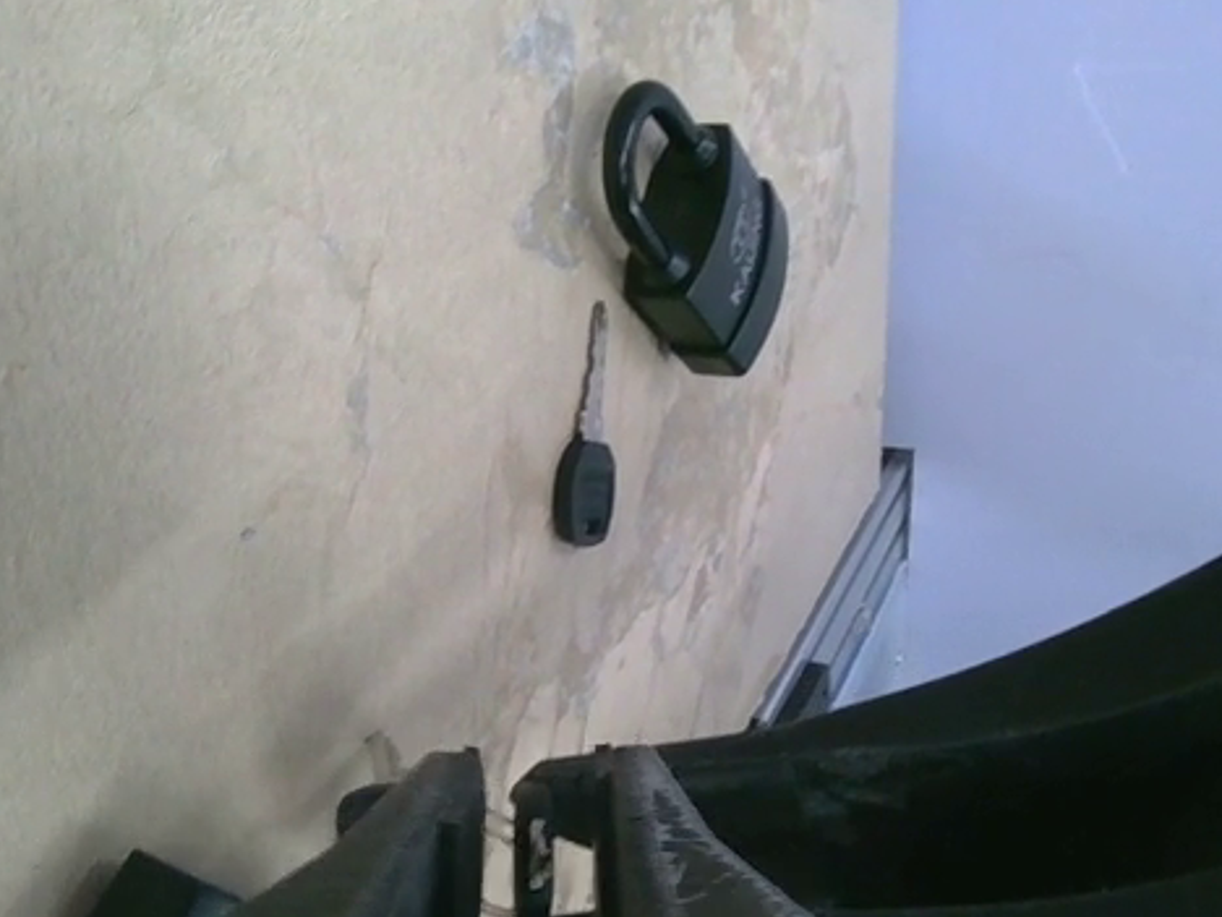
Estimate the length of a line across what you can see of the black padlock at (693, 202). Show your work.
True span ≈ 7.9 cm
Edge pixels: (672, 91), (728, 375)
Apparent span = √((728 − 672)² + (375 − 91)²) = 289 px
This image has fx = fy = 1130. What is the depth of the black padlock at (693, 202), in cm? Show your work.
Depth = focal length × true span ÷ apparent span = 1130 × 7.9 ÷ 289 = 30.9 cm
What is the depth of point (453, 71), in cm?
22.2
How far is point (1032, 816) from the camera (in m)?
0.172
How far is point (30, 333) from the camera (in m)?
0.147
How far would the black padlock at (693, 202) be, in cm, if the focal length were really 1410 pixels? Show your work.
Depth = focal length × true span ÷ apparent span = 1410 × 7.9 ÷ 289 = 38.5 cm
